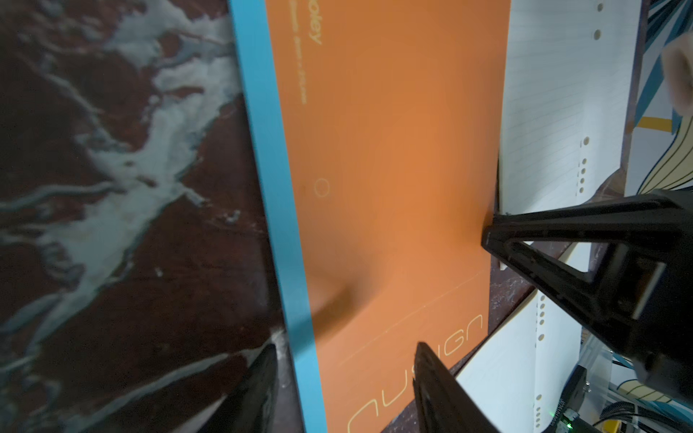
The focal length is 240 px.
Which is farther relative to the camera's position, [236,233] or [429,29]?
[429,29]

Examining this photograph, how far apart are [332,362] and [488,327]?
6.02 inches

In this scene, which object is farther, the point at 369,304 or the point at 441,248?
the point at 441,248

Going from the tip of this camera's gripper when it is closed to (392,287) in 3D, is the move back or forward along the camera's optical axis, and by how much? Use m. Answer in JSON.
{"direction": "forward", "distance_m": 0.030}

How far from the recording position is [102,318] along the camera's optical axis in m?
0.07

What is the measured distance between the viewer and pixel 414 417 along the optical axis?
159mm

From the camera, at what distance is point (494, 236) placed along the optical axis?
15.7cm

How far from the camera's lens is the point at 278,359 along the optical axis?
100mm

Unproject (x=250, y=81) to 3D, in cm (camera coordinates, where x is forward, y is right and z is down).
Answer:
(7.6, -3.0, -4.0)

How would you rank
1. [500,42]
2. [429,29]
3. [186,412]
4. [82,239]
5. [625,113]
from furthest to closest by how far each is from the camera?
1. [625,113]
2. [500,42]
3. [429,29]
4. [186,412]
5. [82,239]

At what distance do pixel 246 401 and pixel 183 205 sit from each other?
56mm

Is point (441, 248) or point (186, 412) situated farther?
point (441, 248)

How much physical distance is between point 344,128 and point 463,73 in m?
0.08

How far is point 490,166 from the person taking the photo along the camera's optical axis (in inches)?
6.15

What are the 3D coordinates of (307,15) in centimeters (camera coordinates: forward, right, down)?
(8.2, -1.3, -6.3)

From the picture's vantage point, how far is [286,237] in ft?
0.30

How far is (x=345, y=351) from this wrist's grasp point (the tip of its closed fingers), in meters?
0.02

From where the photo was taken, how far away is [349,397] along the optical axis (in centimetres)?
12.1

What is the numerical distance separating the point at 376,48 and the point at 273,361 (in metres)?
0.12

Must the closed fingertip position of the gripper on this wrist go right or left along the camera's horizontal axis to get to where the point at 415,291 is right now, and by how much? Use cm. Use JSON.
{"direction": "right", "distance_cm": 3.9}

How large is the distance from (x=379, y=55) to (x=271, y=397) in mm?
128

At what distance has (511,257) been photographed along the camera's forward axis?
152 mm

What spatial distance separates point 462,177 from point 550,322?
245mm

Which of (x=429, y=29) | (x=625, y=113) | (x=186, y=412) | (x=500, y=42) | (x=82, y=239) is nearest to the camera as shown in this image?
(x=82, y=239)

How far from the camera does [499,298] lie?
0.20 m

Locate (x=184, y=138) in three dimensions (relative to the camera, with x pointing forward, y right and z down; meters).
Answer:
(0.071, -0.047, -0.021)

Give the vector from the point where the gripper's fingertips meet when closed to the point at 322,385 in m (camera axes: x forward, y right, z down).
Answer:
(0.016, -0.010, 0.022)
